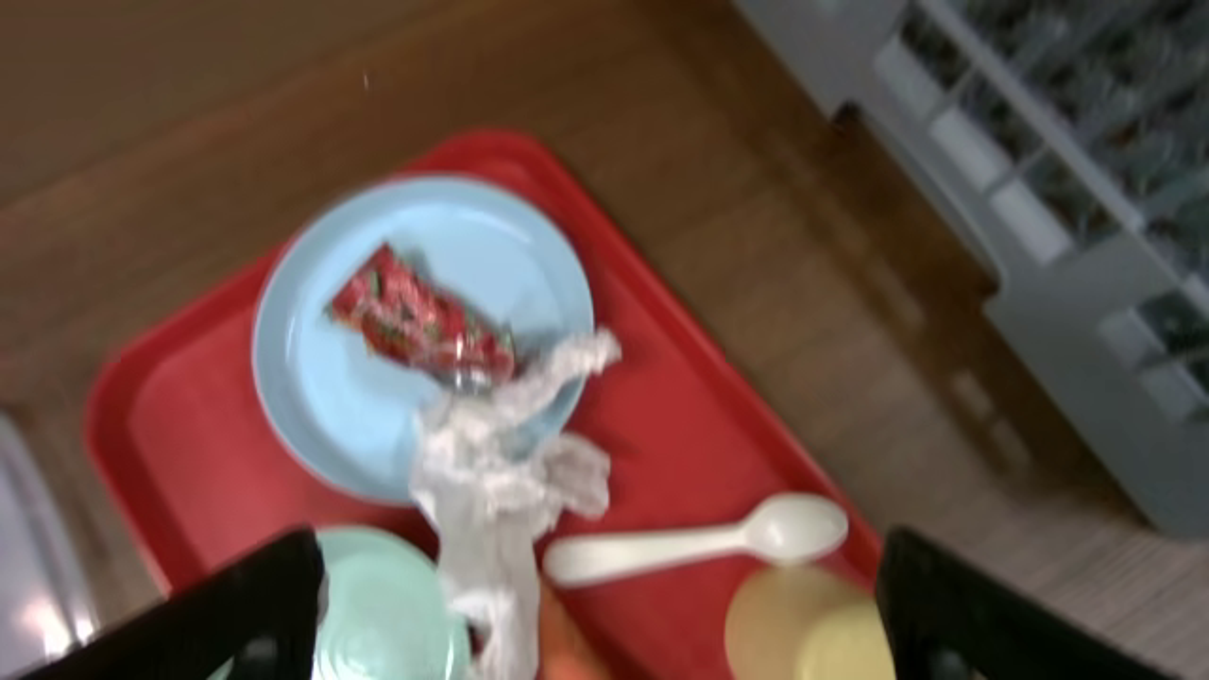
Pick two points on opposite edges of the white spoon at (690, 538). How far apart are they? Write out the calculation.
Physical span ~ 15.6 cm
Endpoints: (547, 553), (847, 522)
Span in the image = sqrt((847 - 547)**2 + (553 - 522)**2) = 302 px
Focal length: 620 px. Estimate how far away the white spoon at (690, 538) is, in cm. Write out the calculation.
Depth = focal length * physical span / span in the image = 620 * 15.6 / 302 = 32.0 cm
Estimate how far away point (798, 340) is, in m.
0.361
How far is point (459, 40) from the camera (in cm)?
41.4
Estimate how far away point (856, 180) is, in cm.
39.3
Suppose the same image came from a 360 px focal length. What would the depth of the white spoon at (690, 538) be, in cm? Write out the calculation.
Depth = focal length * physical span / span in the image = 360 * 15.6 / 302 = 18.6 cm
